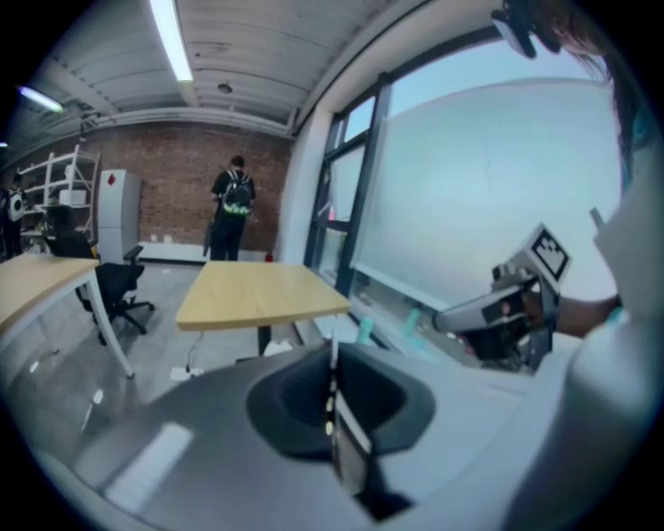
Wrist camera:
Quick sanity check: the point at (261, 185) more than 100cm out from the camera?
yes
